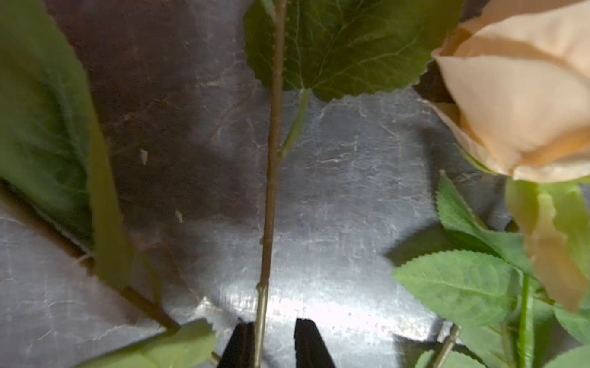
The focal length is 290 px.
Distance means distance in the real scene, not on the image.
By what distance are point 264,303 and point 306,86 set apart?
0.302 ft

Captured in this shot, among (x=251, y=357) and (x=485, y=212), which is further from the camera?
(x=485, y=212)

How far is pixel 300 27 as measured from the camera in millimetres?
107

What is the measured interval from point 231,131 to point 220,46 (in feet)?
0.108

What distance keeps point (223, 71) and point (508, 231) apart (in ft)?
0.463

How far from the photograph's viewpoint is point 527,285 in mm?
133

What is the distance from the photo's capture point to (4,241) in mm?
126

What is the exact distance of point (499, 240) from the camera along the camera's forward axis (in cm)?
12.6

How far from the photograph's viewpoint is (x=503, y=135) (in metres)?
0.092

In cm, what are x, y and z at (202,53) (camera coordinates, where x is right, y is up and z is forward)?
(-3.9, 5.1, 11.7)

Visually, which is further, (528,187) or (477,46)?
(528,187)

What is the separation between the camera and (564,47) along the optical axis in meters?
0.077

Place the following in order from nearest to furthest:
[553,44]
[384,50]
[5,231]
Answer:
1. [553,44]
2. [384,50]
3. [5,231]

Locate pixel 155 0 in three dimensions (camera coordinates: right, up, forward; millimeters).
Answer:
(-57, 70, 112)

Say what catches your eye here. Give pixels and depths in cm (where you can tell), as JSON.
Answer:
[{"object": "thin stem", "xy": [269, 191]}, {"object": "loose rose", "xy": [537, 84], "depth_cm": 7.8}]

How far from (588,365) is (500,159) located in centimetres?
10.3

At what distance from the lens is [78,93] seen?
74 millimetres

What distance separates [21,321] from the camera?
134 mm
